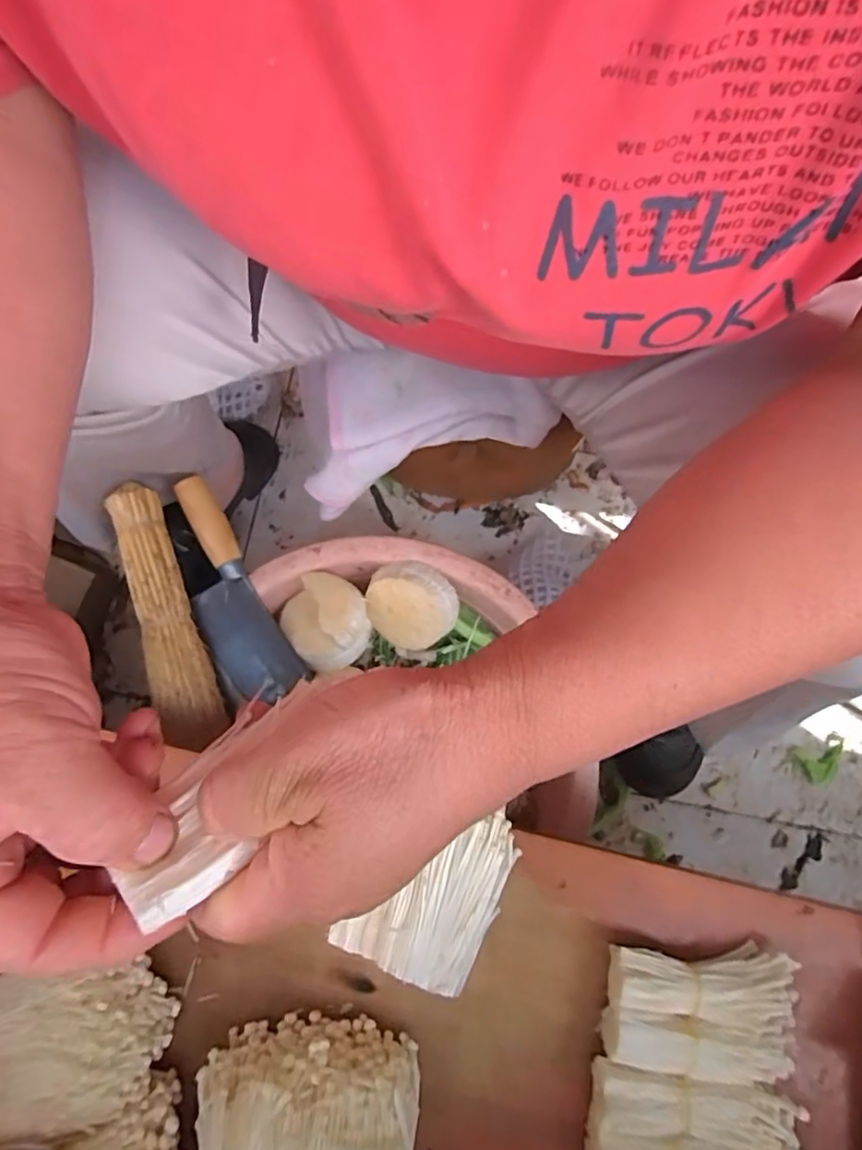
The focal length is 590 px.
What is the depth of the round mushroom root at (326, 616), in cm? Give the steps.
Edge pixels: (326, 571), (326, 674)
Actual size: about 9.4 cm
Size in the image = 674 - 571 = 103 px
Distance = focal length * actual size / size in the image = 590 * 9.4 / 103 = 53.8 cm
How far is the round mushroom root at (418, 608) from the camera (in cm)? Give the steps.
Edge pixels: (366, 605), (460, 605)
Actual size: about 8.9 cm
Size in the image = 460 - 366 = 94 px
Distance = focal length * actual size / size in the image = 590 * 8.9 / 94 = 55.9 cm
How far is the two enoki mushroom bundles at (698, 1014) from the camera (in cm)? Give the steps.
Edge pixels: (600, 1018), (794, 1018)
Actual size: about 12.0 cm
Size in the image = 794 - 600 = 194 px
Distance = focal length * actual size / size in the image = 590 * 12.0 / 194 = 36.5 cm
